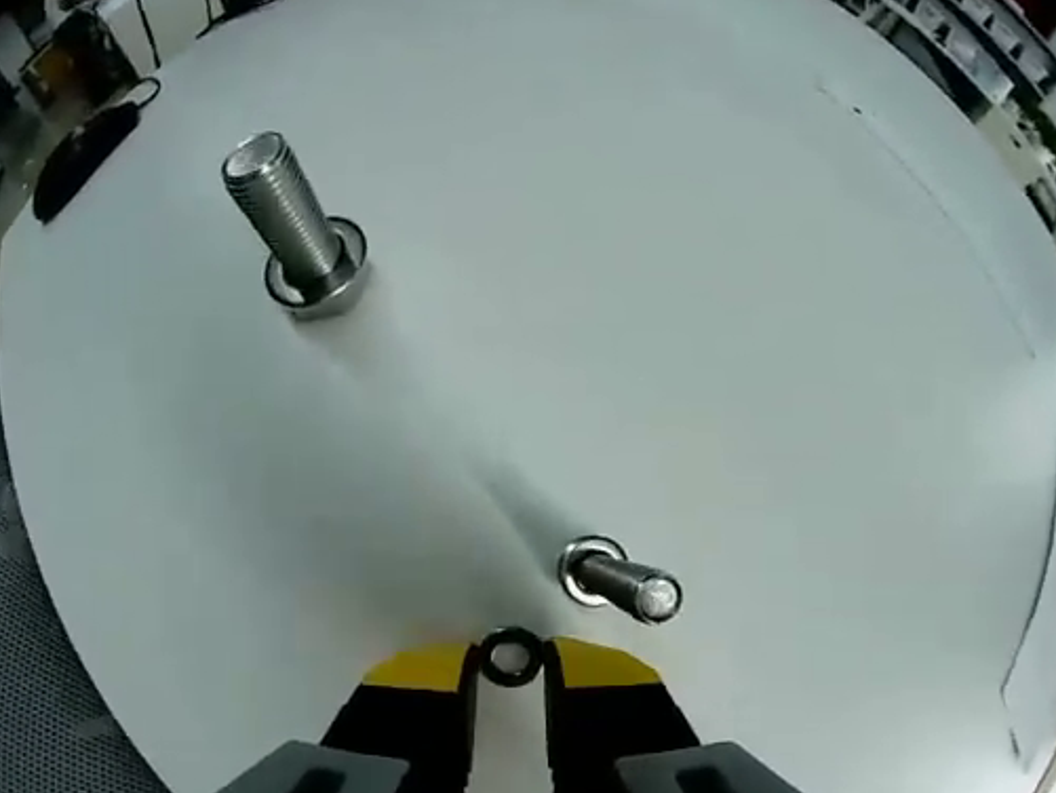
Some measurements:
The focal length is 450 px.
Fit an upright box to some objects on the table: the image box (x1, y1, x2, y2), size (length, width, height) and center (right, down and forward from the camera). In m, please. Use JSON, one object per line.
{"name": "silver metal bolt", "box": [221, 133, 367, 318], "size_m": [0.035, 0.030, 0.067], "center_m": [-0.064, -0.046, 0.113]}

